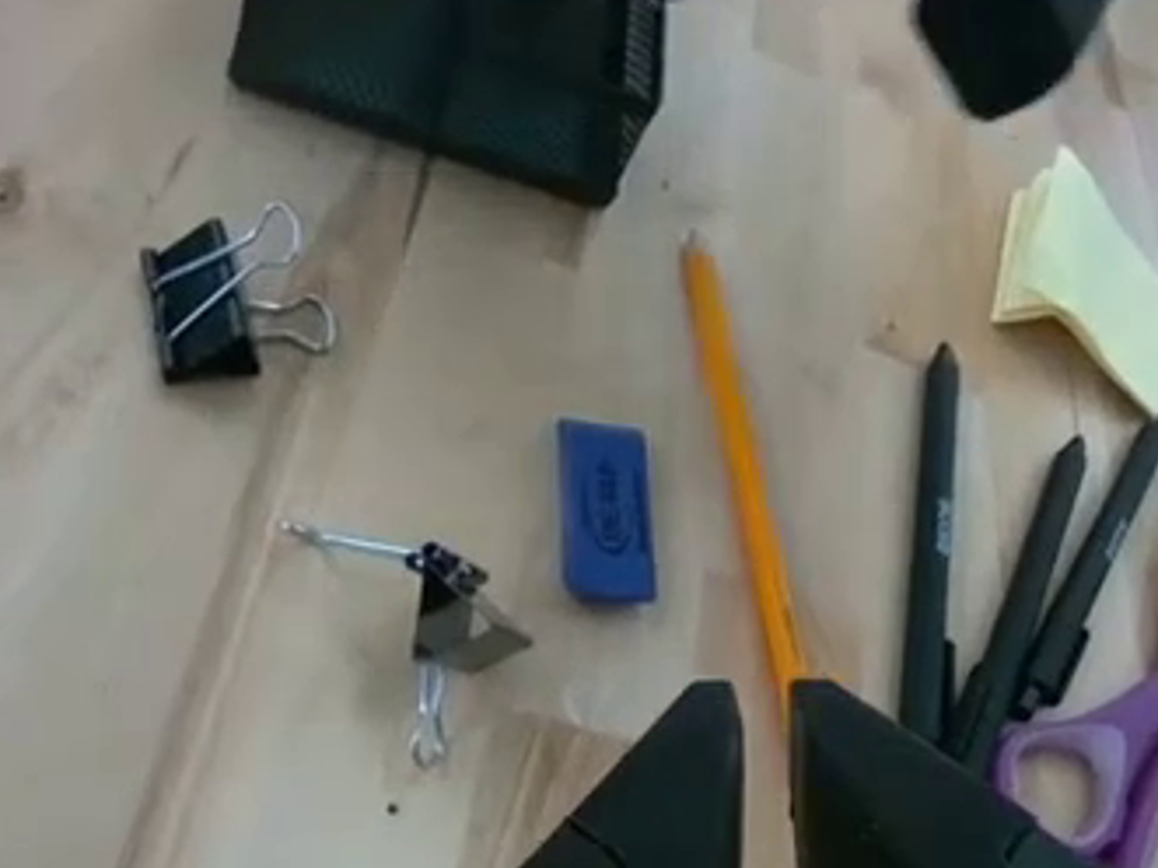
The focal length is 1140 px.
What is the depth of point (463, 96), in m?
0.303
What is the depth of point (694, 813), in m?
0.076
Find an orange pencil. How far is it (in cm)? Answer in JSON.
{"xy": [704, 288], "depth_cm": 31.8}
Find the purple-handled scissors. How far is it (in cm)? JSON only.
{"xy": [1149, 736], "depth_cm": 29.2}
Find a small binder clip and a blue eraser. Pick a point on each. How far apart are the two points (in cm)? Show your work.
Small binder clip: at (215, 323), depth ~ 24.0 cm
Blue eraser: at (603, 449), depth ~ 27.2 cm
Difference across the image ~ 8.5 cm
Depth difference = 27.2 - 24.0 = 3.2 cm
Straight-line distance = sqrt(difference across the image**2 + depth difference**2) = sqrt(8.5**2 + 3.2**2) = 9.1 cm
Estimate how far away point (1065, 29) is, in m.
0.241
